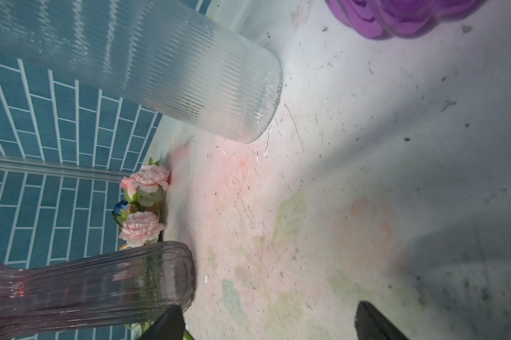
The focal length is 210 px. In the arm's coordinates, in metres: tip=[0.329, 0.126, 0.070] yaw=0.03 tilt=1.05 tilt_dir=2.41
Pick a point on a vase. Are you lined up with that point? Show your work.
Vase: pixel (75, 283)
Going straight down, the gripper lands at: (340, 289)
Error right in the picture ≈ -0.262 m
Error up in the picture ≈ -0.025 m (as if seen from straight overhead; perspective puts the point's pixel above the landing spot)
Picture right, in the arm's axes = (cos(yaw), sin(yaw)) = (cos(0.03), sin(0.03)) = (1.000, 0.030)
Picture up, in the arm's axes = (-sin(yaw), cos(yaw)) = (-0.030, 1.000)
Move = error right × picture right + error up × picture up = -0.262 × (1.000, 0.030) + (-0.025) × (-0.030, 1.000) = (-0.261, -0.033) m
Target = tip + move = (0.329, 0.126) + (-0.261, -0.033) = (0.068, 0.093) m
Distance to move = √((-0.261)² + (-0.033)²) = 0.263 m
Lined up (within 0.02 m)? 0.263 ≥ 0.02, so no
